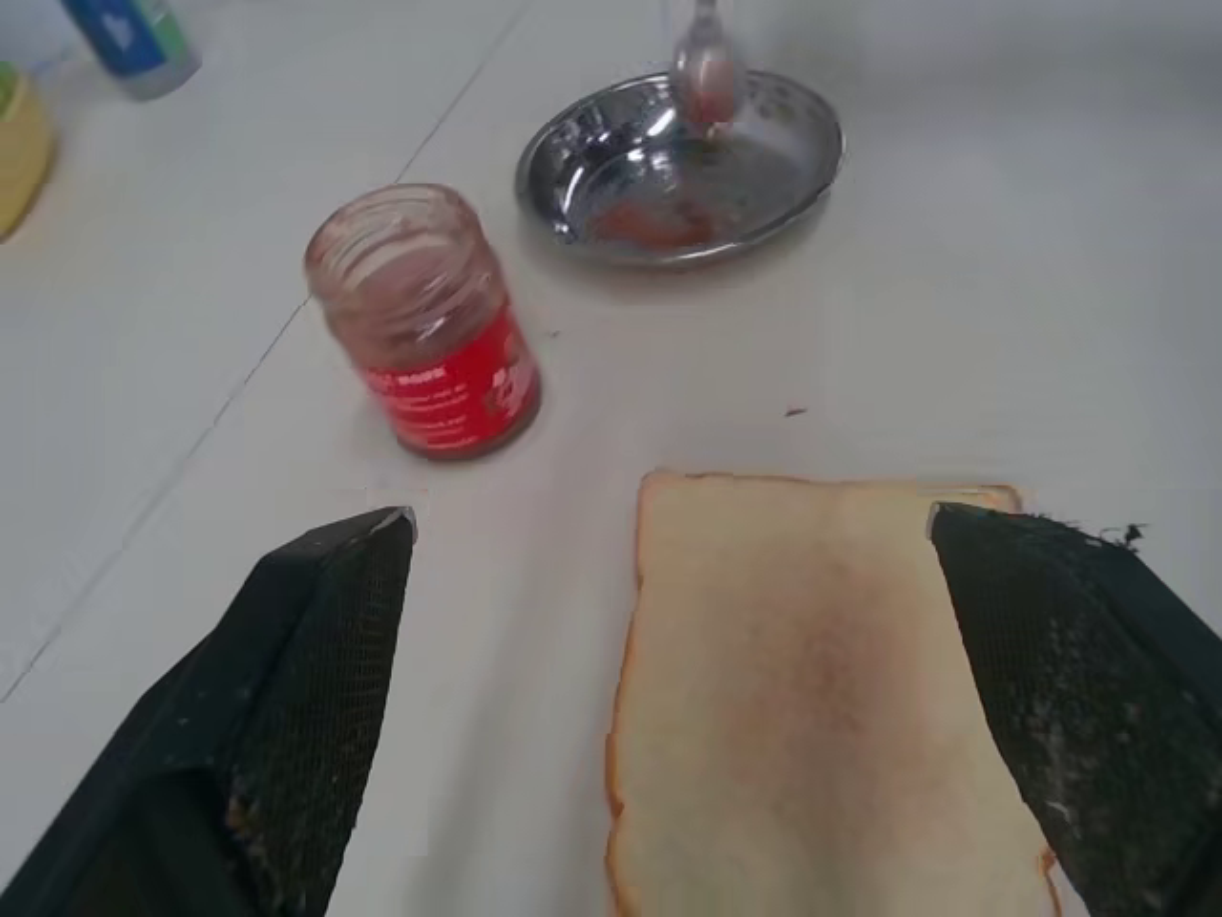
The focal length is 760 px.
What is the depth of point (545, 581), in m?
0.228
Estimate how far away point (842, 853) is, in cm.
16.1
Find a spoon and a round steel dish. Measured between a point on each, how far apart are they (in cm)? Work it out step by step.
Spoon: at (707, 71), depth ≈ 34.1 cm
Round steel dish: at (621, 182), depth ≈ 34.4 cm
Difference across the image ≈ 6.4 cm
Depth difference = 34.4 - 34.1 = 0.3 cm
Total distance = √(difference across the image² + depth difference²) = √(6.4² + 0.3²) = 6.4 cm
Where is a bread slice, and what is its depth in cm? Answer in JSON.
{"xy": [804, 763], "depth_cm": 17.3}
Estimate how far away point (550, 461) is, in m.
0.256
